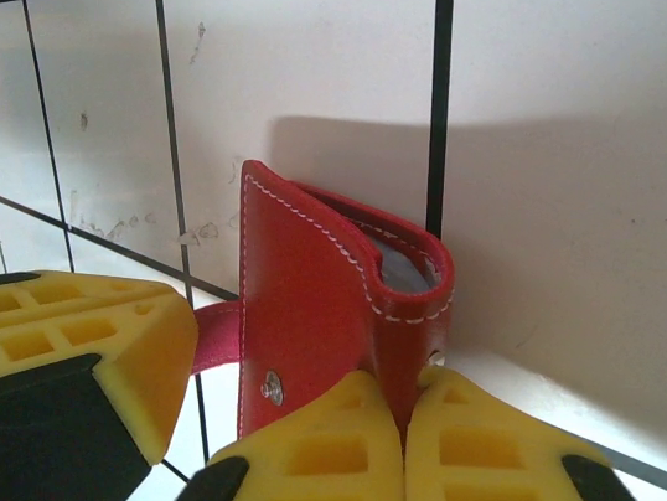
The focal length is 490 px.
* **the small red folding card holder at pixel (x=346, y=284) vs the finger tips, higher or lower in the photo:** higher
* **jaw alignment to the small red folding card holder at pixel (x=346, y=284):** left: 10 millimeters and up: 22 millimeters
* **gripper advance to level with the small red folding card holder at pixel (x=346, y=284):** 8 millimeters
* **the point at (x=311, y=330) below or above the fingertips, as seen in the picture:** above
